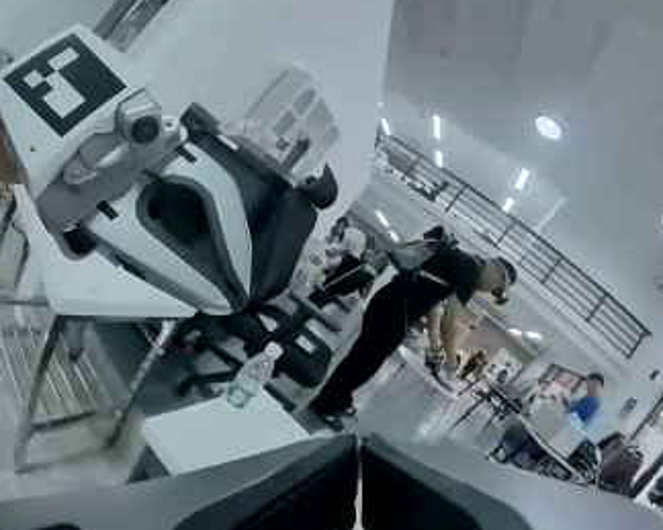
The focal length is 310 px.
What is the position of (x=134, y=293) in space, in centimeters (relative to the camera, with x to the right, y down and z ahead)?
(-63.5, 8.6, 91.5)

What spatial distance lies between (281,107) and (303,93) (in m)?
0.246

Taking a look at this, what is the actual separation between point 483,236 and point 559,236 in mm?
2156

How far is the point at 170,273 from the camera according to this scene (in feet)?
0.570

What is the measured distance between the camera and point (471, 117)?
6347 millimetres

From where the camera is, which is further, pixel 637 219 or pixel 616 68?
pixel 637 219

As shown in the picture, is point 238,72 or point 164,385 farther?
point 238,72

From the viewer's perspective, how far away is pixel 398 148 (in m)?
7.305

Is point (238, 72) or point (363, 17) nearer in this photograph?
point (238, 72)

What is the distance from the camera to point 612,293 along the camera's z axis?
5455 millimetres

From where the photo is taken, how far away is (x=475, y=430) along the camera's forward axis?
3879 mm

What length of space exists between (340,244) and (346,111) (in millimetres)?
1631

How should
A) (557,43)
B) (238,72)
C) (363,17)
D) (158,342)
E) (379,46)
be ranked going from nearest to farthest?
(158,342) < (238,72) < (363,17) < (379,46) < (557,43)

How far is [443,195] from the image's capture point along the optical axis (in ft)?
22.563

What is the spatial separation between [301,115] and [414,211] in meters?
4.057

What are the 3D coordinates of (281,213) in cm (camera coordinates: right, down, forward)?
(-20.4, -20.7, 124.6)

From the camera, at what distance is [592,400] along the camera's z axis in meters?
2.394

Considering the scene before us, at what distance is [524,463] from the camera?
2.321 metres

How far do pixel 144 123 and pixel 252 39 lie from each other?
2612mm

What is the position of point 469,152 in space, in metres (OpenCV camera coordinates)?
(3.303, -2.777, 6.868)

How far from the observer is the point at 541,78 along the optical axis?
4.725 meters

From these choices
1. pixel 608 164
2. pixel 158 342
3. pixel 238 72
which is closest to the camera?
pixel 158 342

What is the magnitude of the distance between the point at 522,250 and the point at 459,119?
3401mm
